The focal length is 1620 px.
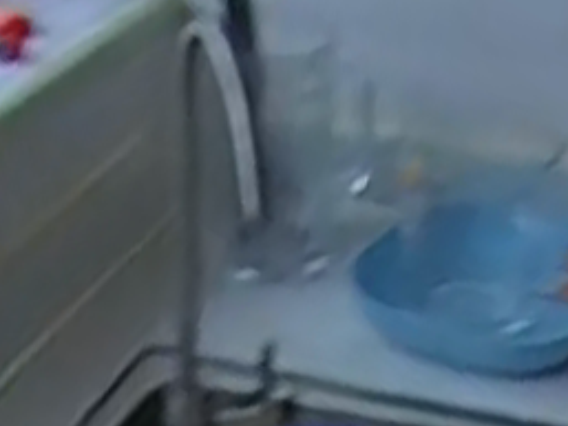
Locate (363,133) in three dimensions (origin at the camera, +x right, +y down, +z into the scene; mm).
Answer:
(46, -45, 932)

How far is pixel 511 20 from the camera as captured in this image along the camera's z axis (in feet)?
2.79

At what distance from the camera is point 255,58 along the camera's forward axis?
882 millimetres

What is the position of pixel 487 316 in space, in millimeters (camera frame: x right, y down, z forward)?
(107, 55, 848)

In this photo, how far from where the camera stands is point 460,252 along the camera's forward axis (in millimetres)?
865

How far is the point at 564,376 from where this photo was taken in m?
0.78

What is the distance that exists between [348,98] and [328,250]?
0.09m

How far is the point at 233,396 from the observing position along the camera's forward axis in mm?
812

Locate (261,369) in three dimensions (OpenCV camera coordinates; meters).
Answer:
(-0.011, 0.078, 0.810)

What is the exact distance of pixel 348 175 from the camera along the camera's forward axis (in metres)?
0.93

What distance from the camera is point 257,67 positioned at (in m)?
0.88

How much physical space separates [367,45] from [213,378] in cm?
22.4

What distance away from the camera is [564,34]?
83.8cm

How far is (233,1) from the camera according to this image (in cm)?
87.8

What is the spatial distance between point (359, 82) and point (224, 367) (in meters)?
0.19
